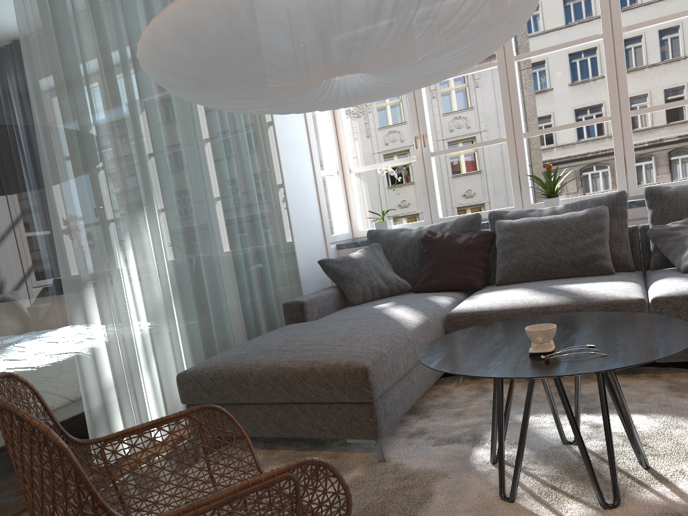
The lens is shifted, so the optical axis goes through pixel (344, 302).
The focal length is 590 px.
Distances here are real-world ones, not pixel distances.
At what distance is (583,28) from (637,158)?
12.4 metres

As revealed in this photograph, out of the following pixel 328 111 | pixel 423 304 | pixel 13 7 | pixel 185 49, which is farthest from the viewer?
pixel 328 111

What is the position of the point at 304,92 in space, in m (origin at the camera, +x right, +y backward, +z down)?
(-0.15, -2.27, -0.80)

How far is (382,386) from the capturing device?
7.68 feet

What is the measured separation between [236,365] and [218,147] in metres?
1.45

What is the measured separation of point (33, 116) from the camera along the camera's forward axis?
2369 mm

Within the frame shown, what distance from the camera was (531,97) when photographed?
5515 cm

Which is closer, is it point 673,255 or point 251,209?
point 673,255

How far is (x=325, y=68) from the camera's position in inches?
77.2

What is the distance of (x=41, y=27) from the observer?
2.44 meters

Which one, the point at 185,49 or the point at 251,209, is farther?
the point at 251,209

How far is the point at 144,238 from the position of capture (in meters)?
2.84

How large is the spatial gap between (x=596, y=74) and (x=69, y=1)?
58.4 metres

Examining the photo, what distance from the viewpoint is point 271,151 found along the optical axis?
3929 millimetres

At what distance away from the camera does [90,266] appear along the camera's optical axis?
8.37 feet

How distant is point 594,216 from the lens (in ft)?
11.2

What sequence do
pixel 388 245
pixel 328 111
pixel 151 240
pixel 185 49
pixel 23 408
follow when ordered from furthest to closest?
pixel 328 111, pixel 388 245, pixel 151 240, pixel 185 49, pixel 23 408

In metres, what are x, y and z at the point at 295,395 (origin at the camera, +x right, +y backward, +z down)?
(-0.19, -2.41, 0.38)

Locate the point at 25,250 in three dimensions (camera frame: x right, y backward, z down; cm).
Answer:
(-123, -229, -20)

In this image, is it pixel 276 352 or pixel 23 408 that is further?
pixel 276 352

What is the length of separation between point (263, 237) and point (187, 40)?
2016 millimetres

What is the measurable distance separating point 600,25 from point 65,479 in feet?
198

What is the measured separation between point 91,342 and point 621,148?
3475mm
